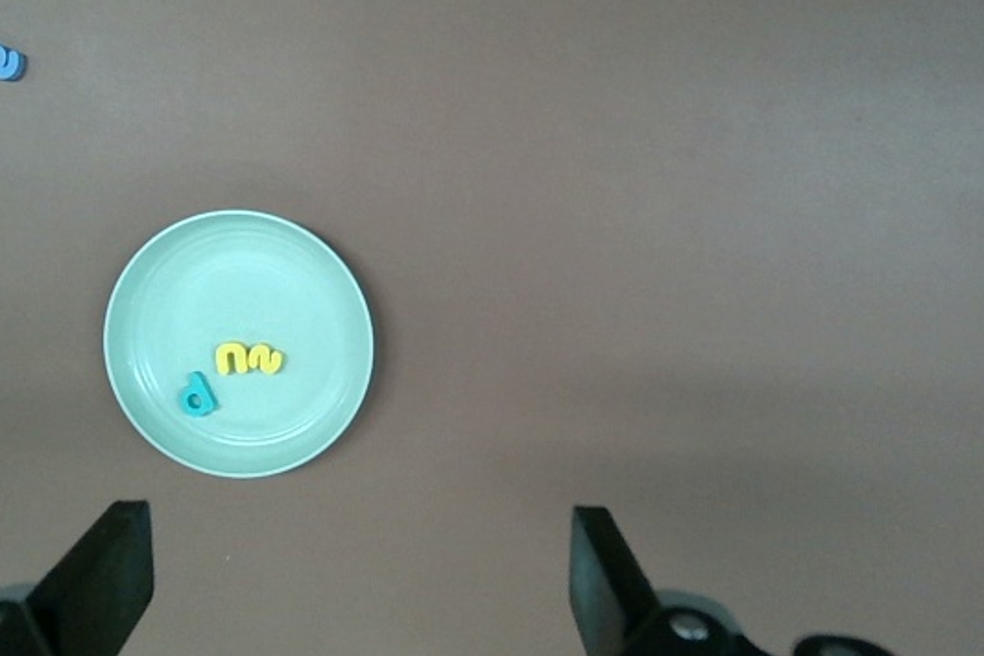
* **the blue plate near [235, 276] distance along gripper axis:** 14.9 inches
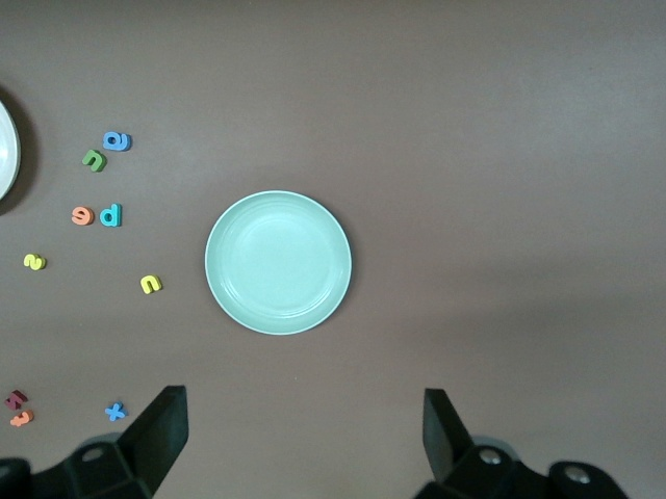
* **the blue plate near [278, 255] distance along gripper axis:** 15.9 inches
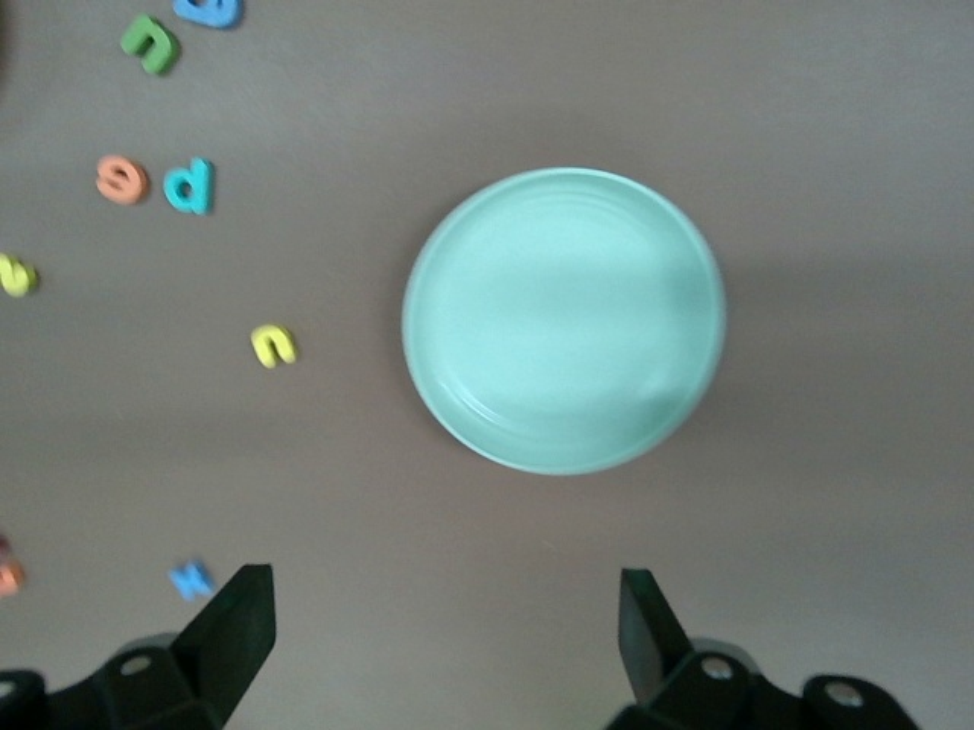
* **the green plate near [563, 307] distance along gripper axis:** 9.1 inches
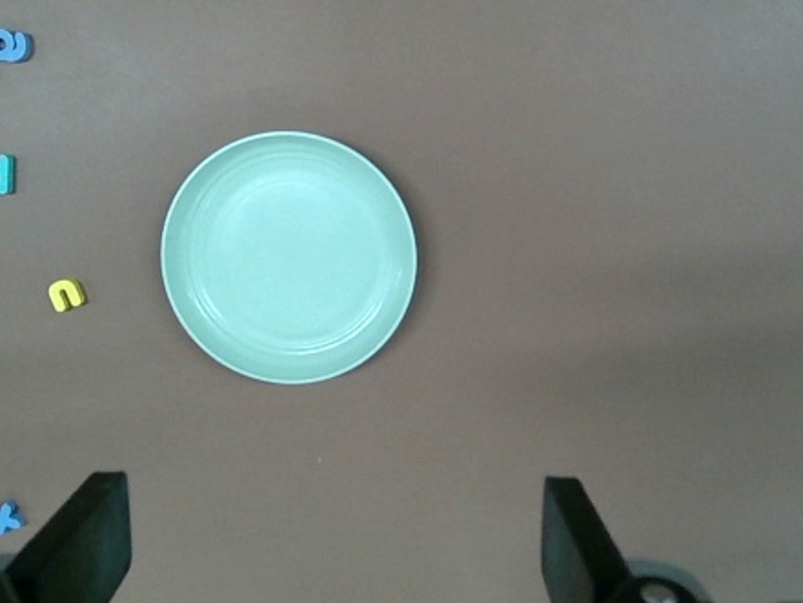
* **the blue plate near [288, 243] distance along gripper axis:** 15.9 inches
